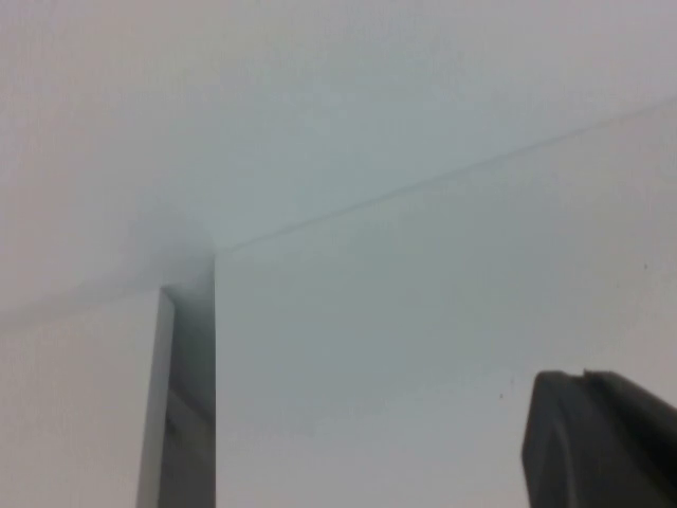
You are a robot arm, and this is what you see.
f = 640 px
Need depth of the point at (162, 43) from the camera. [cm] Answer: It's roughly 49.9cm from the lens.
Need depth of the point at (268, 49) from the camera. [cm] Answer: It's roughly 51.4cm from the lens.
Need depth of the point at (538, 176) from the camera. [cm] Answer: It's roughly 58.6cm from the lens.
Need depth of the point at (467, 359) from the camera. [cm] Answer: It's roughly 49.2cm from the lens.
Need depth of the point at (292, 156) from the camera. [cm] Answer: It's roughly 58.3cm from the lens.
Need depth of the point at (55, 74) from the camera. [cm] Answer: It's roughly 50.3cm from the lens.
